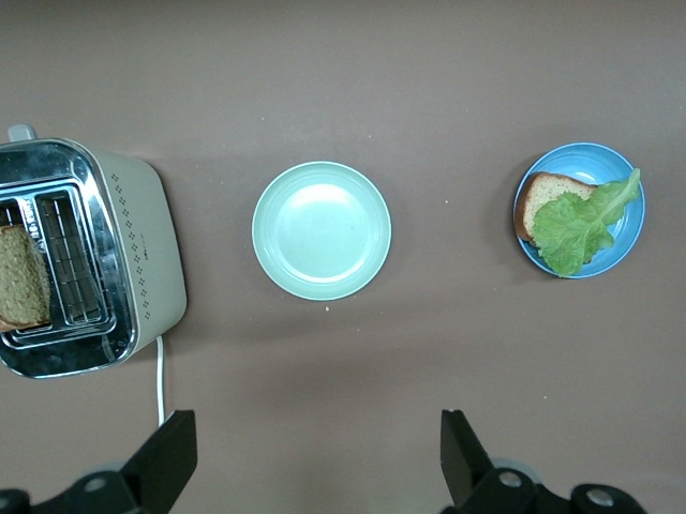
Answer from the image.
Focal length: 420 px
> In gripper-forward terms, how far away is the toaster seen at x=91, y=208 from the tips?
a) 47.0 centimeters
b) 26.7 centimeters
b
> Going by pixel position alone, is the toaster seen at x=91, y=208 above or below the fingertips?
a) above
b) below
a
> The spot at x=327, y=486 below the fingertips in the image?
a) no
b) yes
b
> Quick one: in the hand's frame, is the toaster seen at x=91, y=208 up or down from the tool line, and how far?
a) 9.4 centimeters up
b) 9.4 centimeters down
a
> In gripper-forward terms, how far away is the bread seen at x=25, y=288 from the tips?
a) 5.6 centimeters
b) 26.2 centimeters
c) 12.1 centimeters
b
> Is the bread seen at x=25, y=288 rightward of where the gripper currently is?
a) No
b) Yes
a
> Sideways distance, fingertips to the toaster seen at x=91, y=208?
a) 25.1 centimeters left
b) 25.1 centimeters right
a
